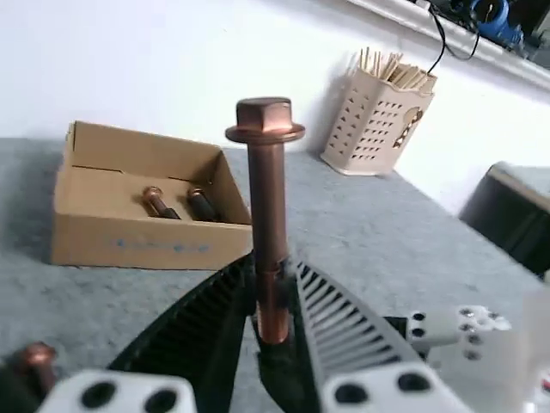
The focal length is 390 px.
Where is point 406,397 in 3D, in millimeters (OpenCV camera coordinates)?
(24, 34, 70)

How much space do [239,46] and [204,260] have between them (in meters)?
0.303

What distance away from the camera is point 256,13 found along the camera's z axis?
1.605 feet

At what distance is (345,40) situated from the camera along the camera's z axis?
0.590m

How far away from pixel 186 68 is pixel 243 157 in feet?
0.480

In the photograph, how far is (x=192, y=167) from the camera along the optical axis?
1.450ft

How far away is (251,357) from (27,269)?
17.3 centimetres

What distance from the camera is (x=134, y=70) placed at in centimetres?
44.4

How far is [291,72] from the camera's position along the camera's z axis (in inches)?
22.40

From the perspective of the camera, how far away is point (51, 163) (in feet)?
1.308

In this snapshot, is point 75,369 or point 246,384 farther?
point 246,384

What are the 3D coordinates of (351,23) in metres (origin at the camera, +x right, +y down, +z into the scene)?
(0.113, -0.272, 0.579)

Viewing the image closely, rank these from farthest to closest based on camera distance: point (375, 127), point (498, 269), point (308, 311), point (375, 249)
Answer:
point (375, 127) → point (498, 269) → point (375, 249) → point (308, 311)

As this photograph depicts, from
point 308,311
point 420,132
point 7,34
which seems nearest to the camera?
point 308,311

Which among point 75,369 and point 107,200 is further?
point 107,200

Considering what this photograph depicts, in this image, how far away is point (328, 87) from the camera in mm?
625

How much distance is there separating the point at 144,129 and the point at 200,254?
236mm

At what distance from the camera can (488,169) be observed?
43.97 inches

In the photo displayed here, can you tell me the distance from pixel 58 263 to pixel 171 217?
3.99 inches

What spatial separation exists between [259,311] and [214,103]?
445mm

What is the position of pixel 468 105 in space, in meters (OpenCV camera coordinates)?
(0.433, -0.226, 0.869)

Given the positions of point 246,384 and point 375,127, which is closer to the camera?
point 246,384

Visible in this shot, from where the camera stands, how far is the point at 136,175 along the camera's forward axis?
42.6 centimetres
